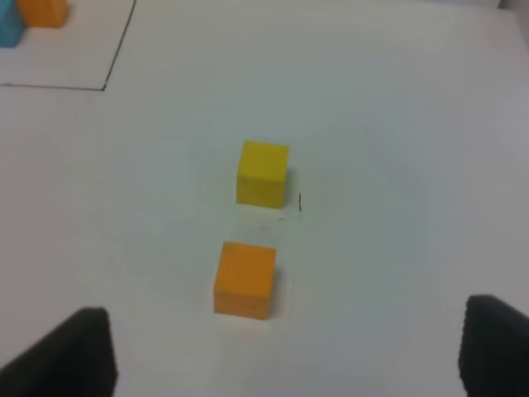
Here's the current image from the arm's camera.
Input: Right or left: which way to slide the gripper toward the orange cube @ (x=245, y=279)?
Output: left
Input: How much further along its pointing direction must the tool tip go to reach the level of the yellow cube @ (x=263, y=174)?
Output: approximately 0.299 m
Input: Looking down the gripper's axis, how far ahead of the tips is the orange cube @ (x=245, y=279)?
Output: approximately 0.214 m
